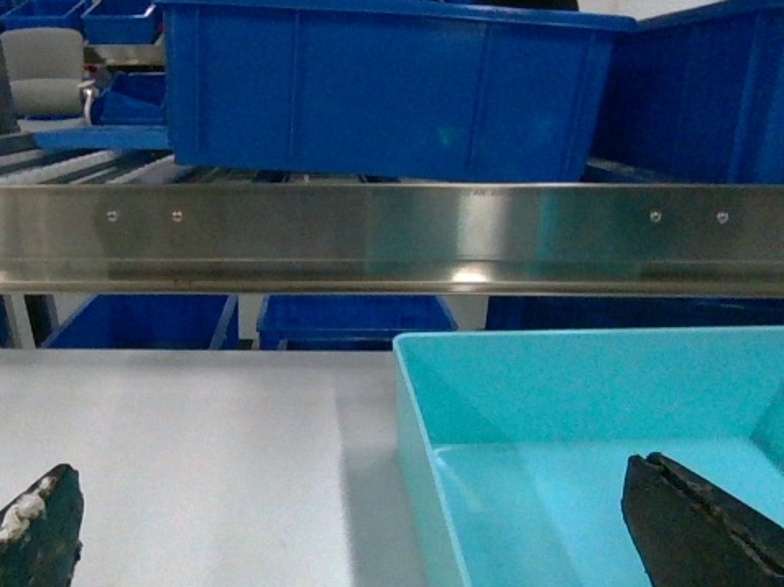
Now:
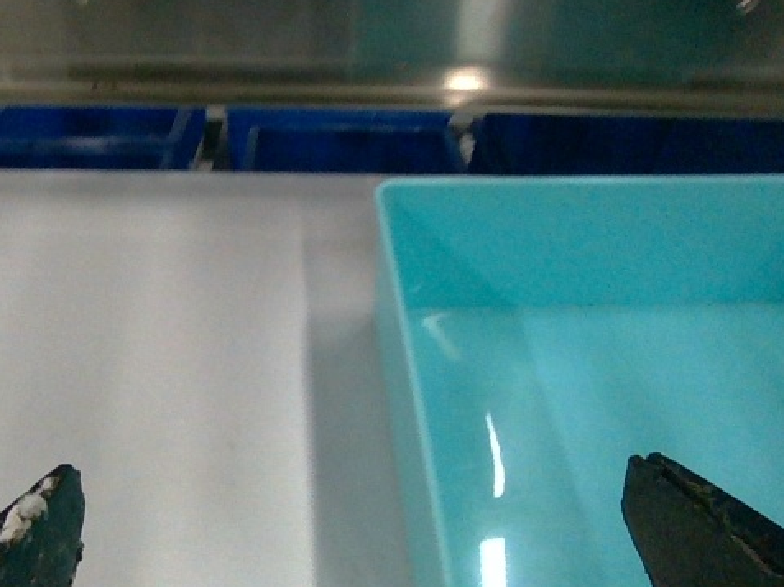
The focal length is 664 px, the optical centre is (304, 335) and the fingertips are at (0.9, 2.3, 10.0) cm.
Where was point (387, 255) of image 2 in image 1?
[407, 389]
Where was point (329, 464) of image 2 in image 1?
[366, 559]
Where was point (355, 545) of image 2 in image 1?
out of view
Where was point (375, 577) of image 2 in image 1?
out of view
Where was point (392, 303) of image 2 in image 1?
[414, 426]
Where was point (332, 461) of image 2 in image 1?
[369, 557]
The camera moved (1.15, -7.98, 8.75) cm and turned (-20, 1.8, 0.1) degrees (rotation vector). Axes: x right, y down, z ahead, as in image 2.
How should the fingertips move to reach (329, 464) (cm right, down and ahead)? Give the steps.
Match in image 1: (366, 559)
Lens distortion: small
Corrected for the turn = (366, 559) rotated by (20, -1.8, -0.1) degrees = (342, 319)
Parallax in y = 319 - 464 = -145 px
Pixels from centre = 319 - 335 = -16 px
Depth = (focal length × move down - pixels from centre × move ahead) / parallax = (664 × (-7.98) - (-16) × 8.75) / (-145) = (-5298.72 - (-140)) / (-145) = -5158.72 / (-145) = 35.6 cm
Right of the camera = (x - centre x) × depth / focal length = (329 - 304) × 35.6 / 664 = 1.3 cm
Down from the camera = (y - centre y) × depth / focal length = (464 - 335) × 35.6 / 664 = 6.9 cm
Offset = (right, down, depth) - fingertips = (1.3, 6.9, 35.6) - (0.9, 2.3, 10.0) = (0.4, 4.6, 25.6) cm
Between the fingers? no
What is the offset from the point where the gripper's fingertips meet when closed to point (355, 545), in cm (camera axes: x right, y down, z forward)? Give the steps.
Match in image 1: out of view, so can't triangulate
Depth by eye ≈ 32.6 cm
Right of the camera = (x - centre x) × depth / focal length = (355 - 304) × 32.6 / 664 = 2.5 cm
Down from the camera = (y - centre y) × depth / focal length = (545 - 335) × 32.6 / 664 = 10.3 cm
Offset = (right, down, depth) - fingertips = (2.5, 10.3, 32.6) - (0.9, 2.3, 10.0) = (1.6, 8.0, 22.6) cm
Between the fingers? no
